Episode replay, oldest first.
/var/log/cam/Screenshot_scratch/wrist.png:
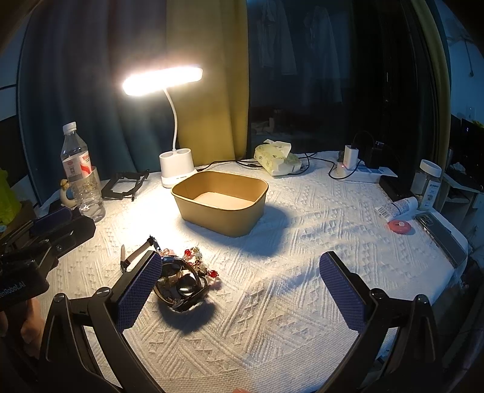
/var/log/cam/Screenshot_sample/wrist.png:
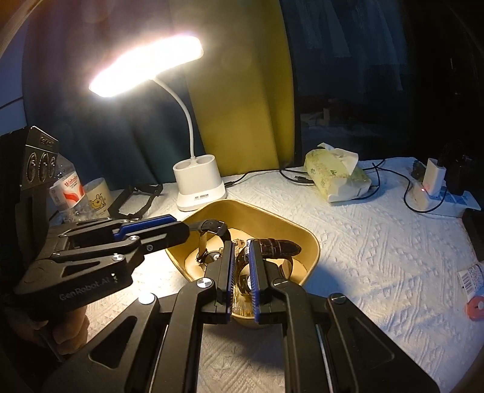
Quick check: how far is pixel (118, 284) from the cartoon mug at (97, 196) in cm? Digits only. 39.1
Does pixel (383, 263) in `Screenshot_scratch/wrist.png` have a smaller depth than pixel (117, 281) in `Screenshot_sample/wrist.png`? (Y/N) N
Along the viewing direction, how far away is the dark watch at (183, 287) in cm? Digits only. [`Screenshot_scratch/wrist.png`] 20.8
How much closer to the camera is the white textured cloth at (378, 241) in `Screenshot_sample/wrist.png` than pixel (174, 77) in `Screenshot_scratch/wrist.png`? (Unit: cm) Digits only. 8.0
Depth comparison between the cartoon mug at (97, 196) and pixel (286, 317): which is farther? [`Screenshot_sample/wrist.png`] cartoon mug at (97, 196)
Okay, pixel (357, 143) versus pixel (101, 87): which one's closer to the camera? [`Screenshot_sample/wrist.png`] pixel (101, 87)
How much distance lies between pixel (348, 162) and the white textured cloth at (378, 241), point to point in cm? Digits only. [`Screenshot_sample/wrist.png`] 14.1
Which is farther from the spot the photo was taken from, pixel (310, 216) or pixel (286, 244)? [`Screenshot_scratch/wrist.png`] pixel (310, 216)
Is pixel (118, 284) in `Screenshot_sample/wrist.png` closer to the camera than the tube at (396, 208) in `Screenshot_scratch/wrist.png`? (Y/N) Y
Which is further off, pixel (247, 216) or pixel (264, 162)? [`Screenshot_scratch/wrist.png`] pixel (264, 162)
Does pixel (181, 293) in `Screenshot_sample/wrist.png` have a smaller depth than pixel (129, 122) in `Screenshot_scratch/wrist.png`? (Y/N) Y
